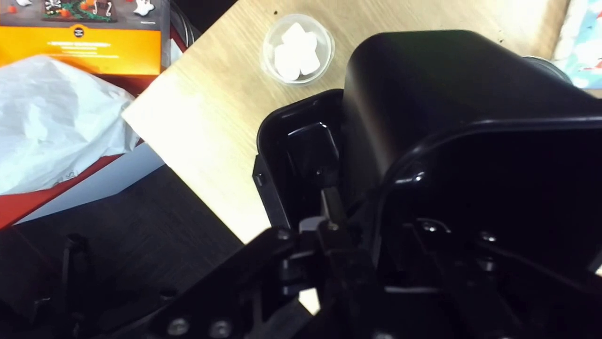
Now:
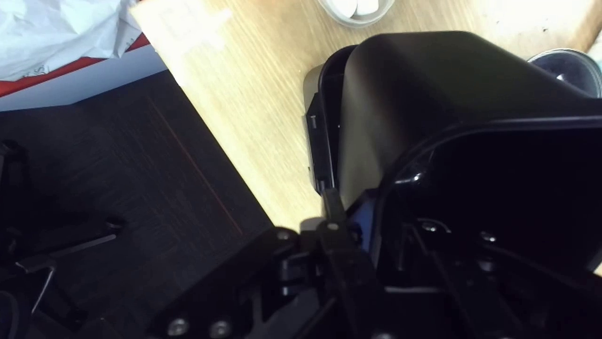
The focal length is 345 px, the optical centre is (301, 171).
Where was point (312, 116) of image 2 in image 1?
[258, 175]
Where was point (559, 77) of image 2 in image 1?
hidden
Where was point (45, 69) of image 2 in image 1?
[75, 173]
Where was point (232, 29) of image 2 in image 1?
[204, 111]
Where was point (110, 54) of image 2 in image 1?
[123, 150]
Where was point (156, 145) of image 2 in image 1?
[193, 215]
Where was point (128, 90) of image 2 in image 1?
[163, 171]
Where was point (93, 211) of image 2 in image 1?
[148, 286]
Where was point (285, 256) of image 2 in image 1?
on the gripper
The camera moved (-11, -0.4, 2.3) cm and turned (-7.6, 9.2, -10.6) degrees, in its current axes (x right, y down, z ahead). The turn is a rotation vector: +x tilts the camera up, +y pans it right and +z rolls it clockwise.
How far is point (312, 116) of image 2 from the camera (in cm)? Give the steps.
Same point in image 1: (258, 175)
Lens distortion: small
Without the rotation = (258, 175) rotated by (7.6, -9.2, 10.6) degrees = (204, 115)
Disparity in x = 204 − 312 = -108 px
Pixels from centre = 204 − 301 = -97 px
Depth = (focal length × move right − pixels from centre × move ahead) / disparity = (345 × (-11) − (-97) × 2.3) / (-108) = (-3795 − (-223.1)) / (-108) = -3571.9 / (-108) = 33.1 cm
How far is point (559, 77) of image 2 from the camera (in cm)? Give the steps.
Same point in image 1: hidden, so can't triangulate
Estimated depth ≈ 45.0 cm
